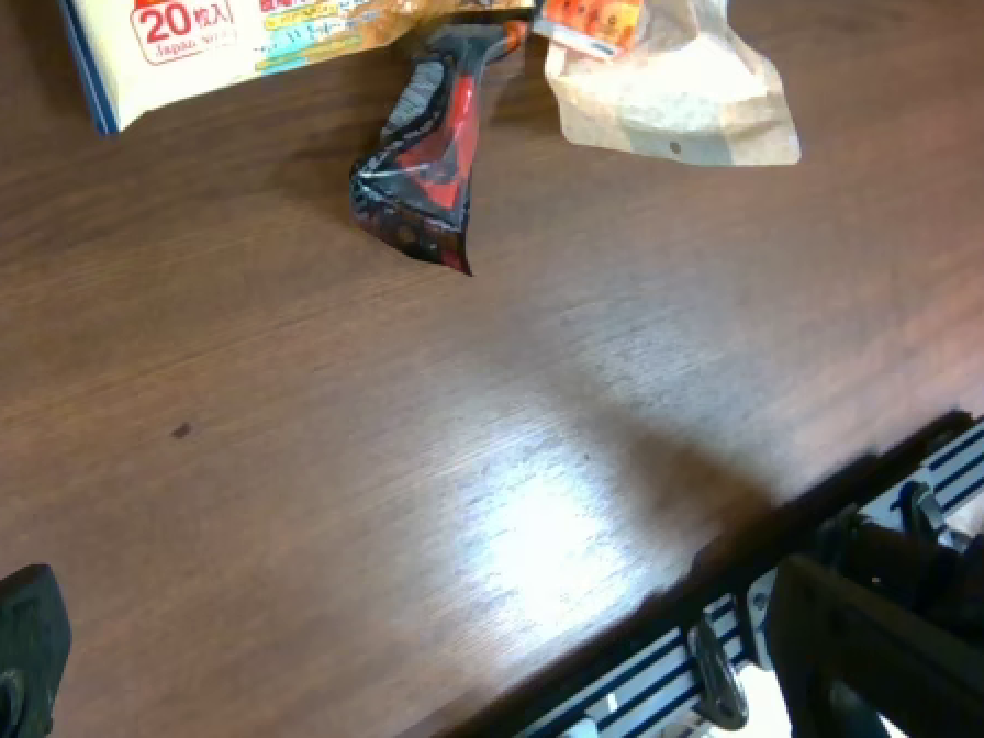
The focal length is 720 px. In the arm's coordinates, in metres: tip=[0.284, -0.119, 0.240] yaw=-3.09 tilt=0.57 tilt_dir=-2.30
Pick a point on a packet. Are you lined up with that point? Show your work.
Packet: at (192, 20)
Going straight down, the gripper lands at: (188, 388)
Offset right in the picture ~ -0.002 m
Offset up in the picture ~ 0.151 m
Picture right, in the arm's axes = (cos(yaw), sin(yaw)) = (cos(-3.09), sin(-3.09)) = (-0.999, -0.052)
Picture up, in the arm's axes = (-sin(yaw), cos(yaw)) = (0.052, -0.999)
Move = offset right * picture right + offset up * picture up = -0.002 * (-0.999, -0.052) + 0.151 * (0.052, -0.999) = (0.010, -0.151) m
Goal = tip + move = (0.284, -0.119) + (0.010, -0.151) = (0.294, -0.270) m
Distance to move = sqrt(0.010**2 + (-0.151)**2) = 0.151 m
Lined up (within 0.02 m)? 0.151 >= 0.02, so no
